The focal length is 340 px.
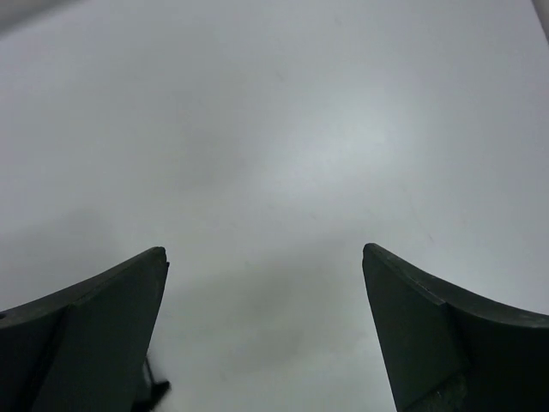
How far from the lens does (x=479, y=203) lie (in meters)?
0.354

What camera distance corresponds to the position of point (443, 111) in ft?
1.175

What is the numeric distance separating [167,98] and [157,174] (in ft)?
0.288

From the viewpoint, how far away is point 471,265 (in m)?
0.353

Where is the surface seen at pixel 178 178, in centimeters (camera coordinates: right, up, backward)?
(-11.0, 3.4, -38.2)

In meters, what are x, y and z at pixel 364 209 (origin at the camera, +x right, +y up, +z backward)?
(0.094, -0.001, -0.364)

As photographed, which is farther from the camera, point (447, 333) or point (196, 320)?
point (196, 320)

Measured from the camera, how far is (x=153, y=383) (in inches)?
14.82

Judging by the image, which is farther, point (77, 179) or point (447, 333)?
point (77, 179)

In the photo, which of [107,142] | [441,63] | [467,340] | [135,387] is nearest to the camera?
[467,340]

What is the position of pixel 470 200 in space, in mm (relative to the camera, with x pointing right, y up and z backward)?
(205, 8, -354)

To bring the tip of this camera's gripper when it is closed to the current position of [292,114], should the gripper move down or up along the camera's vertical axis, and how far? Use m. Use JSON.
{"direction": "up", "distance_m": 0.122}

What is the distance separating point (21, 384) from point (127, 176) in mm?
350

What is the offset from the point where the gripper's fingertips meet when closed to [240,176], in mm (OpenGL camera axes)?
(-34, 55, -227)

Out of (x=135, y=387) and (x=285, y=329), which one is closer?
(x=135, y=387)

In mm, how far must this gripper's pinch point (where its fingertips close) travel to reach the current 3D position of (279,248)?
224

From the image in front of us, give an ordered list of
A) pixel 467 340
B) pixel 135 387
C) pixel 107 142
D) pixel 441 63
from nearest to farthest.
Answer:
1. pixel 467 340
2. pixel 135 387
3. pixel 441 63
4. pixel 107 142

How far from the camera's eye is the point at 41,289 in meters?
0.394

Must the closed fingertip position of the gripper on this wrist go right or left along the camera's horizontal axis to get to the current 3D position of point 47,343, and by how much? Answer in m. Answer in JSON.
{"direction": "left", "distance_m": 0.044}

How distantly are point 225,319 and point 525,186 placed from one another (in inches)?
13.76

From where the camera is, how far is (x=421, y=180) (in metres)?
0.359

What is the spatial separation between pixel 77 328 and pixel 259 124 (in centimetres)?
31.8

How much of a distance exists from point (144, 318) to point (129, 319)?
12mm

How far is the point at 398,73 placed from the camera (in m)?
0.363

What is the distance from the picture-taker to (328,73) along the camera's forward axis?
36.9 centimetres

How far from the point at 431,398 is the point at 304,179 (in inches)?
11.69

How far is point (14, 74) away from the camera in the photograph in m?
0.400
